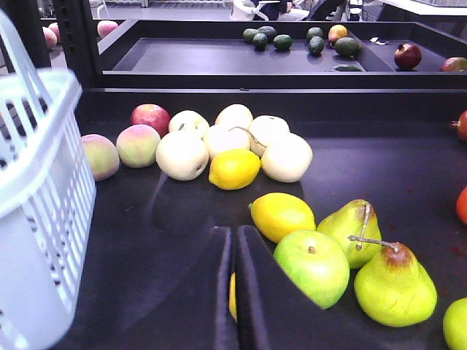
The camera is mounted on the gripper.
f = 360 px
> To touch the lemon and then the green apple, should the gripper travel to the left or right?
Right
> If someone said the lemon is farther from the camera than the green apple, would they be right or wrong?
Right
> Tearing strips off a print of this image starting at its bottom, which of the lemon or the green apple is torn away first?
The green apple
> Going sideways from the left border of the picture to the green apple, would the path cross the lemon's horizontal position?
Yes
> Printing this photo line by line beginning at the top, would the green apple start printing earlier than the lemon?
No
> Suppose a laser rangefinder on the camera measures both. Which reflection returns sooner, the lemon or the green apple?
The green apple
